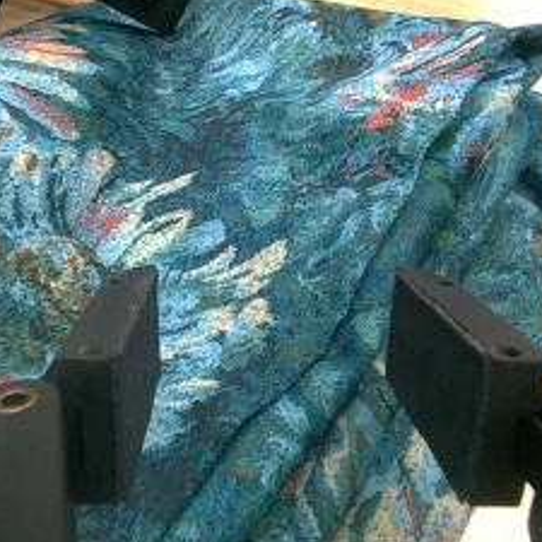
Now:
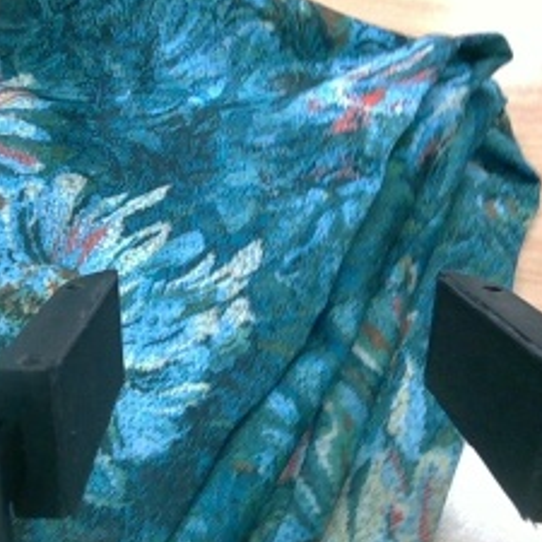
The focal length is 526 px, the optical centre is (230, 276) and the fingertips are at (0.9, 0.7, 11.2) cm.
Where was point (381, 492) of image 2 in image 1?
[390, 532]
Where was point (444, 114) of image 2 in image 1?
[493, 113]
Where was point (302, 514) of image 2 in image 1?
[301, 536]
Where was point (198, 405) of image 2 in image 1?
[206, 400]
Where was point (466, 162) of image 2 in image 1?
[515, 184]
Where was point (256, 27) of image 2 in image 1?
[301, 28]
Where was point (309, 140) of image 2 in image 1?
[342, 136]
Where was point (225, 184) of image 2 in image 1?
[253, 175]
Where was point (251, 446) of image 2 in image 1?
[255, 453]
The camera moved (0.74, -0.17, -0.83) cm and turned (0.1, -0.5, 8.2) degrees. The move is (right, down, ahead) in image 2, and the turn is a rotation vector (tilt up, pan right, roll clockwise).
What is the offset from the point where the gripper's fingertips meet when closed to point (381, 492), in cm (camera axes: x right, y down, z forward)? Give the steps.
Same point in image 1: (390, 532)
Lens distortion: small
Without the rotation = (390, 532) rotated by (-0.1, 0.5, -8.2) degrees = (430, 508)
Disparity in x = 430 - 381 = 49 px
Pixels from centre = 430 - 230 = 200 px
Depth = (focal length * move right - pixels from centre * move ahead) / disparity = (526 * 0.74 - 200 * (-0.83)) / 49 = (389.24 - (-166)) / 49 = 555.24 / 49 = 11.3 cm
Right of the camera = (x - centre x) * depth / focal length = (381 - 230) * 11.3 / 526 = 3.2 cm
Down from the camera = (y - centre y) * depth / focal length = (492 - 276) * 11.3 / 526 = 4.6 cm
Offset = (right, down, depth) - fingertips = (3.2, 4.6, 11.3) - (0.9, 0.7, 11.2) = (2.3, 3.9, 0.1) cm
If I closed now, would that point be between the fingertips? no
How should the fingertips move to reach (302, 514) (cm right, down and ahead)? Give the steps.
Same point in image 1: (301, 536)
Lens distortion: small
Without the rotation = (301, 536) rotated by (-0.1, 0.5, -8.2) degrees = (342, 524)
Disparity in x = 342 - 302 = 40 px
Pixels from centre = 342 - 230 = 112 px
Depth = (focal length * move right - pixels from centre * move ahead) / disparity = (526 * 0.74 - 112 * (-0.83)) / 40 = (389.24 - (-92.96)) / 40 = 482.2 / 40 = 12.1 cm
Right of the camera = (x - centre x) * depth / focal length = (302 - 230) * 12.1 / 526 = 1.7 cm
Down from the camera = (y - centre y) * depth / focal length = (514 - 276) * 12.1 / 526 = 5.5 cm
Offset = (right, down, depth) - fingertips = (1.7, 5.5, 12.1) - (0.9, 0.7, 11.2) = (0.8, 4.8, 0.9) cm
If I closed now, would that point be between the fingertips? no
